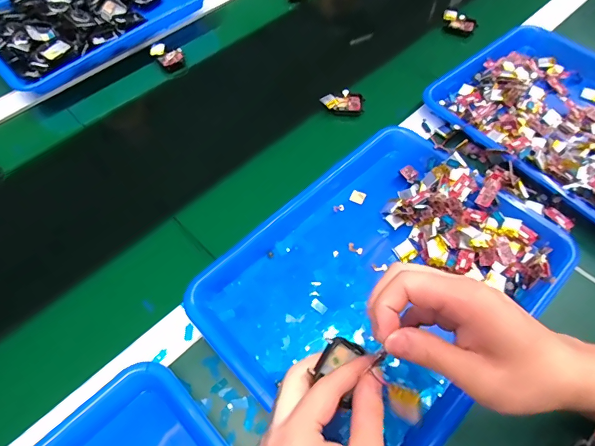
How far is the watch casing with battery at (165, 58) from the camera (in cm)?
62.1
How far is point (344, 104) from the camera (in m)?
0.551
